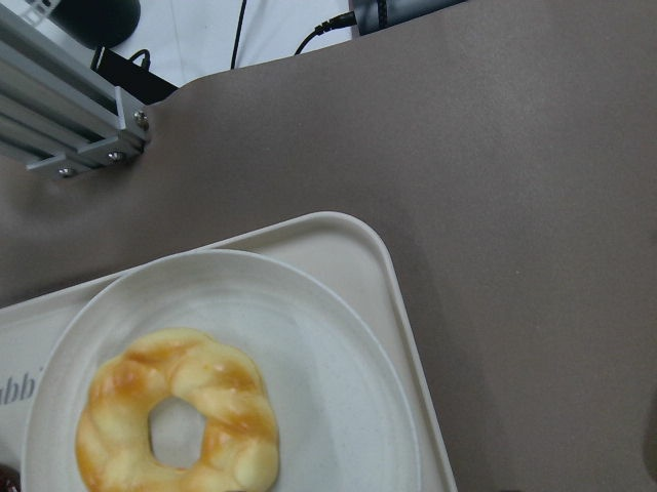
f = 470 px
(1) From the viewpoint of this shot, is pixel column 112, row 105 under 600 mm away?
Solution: yes
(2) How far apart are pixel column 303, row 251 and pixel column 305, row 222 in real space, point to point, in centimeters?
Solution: about 1.6 cm
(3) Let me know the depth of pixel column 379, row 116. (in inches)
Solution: about 10.5 in
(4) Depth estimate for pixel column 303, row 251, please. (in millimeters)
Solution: about 263 mm
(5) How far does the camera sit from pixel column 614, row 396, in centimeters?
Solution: about 21.9 cm
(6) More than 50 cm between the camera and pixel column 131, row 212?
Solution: no
